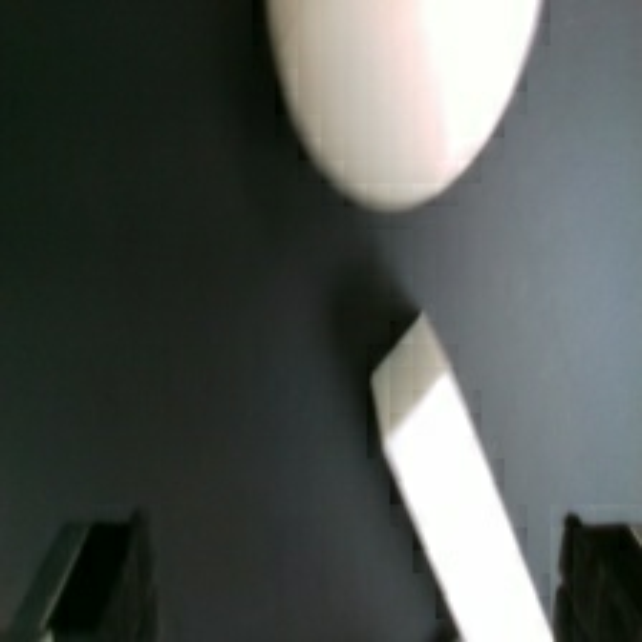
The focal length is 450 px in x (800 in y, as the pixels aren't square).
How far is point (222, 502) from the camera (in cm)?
15.7
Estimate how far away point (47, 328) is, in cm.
14.6
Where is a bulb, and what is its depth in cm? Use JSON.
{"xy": [402, 87], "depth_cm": 8.6}
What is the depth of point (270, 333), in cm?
14.8
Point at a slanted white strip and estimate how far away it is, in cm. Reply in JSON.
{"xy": [445, 474], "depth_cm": 12.2}
